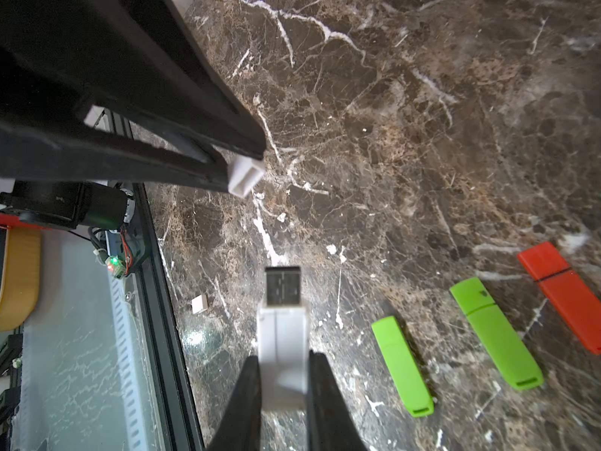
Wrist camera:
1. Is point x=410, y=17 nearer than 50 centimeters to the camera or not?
Yes.
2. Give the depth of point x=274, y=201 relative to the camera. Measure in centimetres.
26.9 centimeters.
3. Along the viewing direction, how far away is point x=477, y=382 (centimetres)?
16.5 centimeters.
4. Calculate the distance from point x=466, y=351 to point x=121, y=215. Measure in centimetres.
45.0 centimeters.
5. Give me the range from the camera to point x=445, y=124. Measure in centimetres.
20.1 centimeters.
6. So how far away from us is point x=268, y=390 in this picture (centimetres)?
9.0 centimeters.
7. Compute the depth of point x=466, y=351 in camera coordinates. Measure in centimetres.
17.0 centimeters.
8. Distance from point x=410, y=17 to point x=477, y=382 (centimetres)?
27.4 centimeters.
